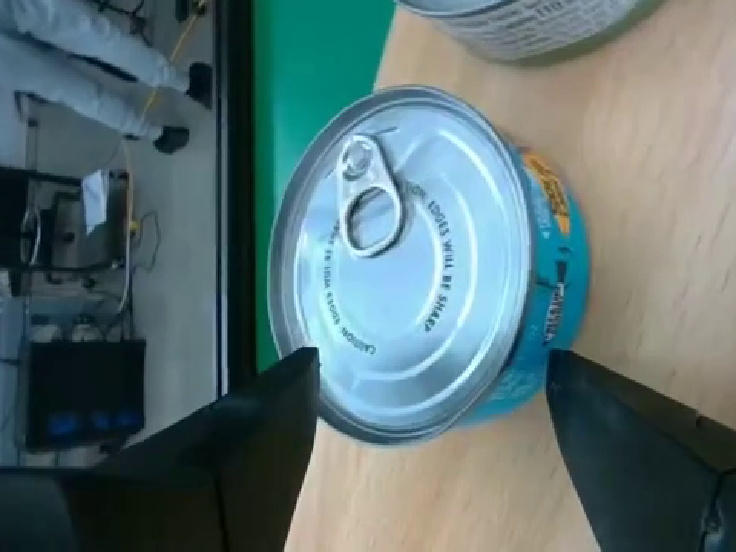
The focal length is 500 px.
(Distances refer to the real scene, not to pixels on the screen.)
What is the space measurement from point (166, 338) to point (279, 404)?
8.349 ft

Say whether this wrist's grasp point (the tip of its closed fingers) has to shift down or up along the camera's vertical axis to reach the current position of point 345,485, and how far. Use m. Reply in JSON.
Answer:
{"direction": "down", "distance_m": 0.053}

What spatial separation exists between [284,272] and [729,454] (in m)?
0.112

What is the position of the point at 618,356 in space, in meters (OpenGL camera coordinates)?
(0.057, -0.018, -0.109)

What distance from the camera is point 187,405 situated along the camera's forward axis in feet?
7.318

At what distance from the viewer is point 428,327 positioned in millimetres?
106

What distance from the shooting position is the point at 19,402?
227.9 cm

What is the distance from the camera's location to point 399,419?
11.0 cm

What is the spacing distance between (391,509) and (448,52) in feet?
0.471

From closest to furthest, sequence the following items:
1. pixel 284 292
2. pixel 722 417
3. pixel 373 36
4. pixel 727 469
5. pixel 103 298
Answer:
pixel 727 469 → pixel 722 417 → pixel 284 292 → pixel 373 36 → pixel 103 298

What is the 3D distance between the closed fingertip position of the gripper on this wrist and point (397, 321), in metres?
0.014

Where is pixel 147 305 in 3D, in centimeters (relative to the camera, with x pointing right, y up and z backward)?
(-112.2, -15.3, -258.9)

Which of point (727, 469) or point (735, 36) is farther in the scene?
point (735, 36)

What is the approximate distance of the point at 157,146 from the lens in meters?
2.480

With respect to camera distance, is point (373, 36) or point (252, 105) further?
point (252, 105)

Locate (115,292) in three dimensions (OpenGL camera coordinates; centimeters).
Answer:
(-144.2, -9.3, -290.7)

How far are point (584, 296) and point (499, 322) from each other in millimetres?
32

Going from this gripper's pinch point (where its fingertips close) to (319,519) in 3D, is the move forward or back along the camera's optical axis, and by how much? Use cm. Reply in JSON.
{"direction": "forward", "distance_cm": 7.3}

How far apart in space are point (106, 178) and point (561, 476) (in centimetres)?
318.5

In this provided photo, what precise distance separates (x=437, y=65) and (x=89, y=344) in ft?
8.883

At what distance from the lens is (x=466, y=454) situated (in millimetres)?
135

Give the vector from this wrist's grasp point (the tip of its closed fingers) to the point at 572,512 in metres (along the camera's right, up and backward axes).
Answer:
(0.033, -0.036, -0.005)

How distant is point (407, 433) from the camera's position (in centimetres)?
10.8

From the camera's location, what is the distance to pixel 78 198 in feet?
10.451

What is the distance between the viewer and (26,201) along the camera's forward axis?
3089mm

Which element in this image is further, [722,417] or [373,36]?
[373,36]

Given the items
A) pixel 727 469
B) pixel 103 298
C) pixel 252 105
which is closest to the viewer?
pixel 727 469
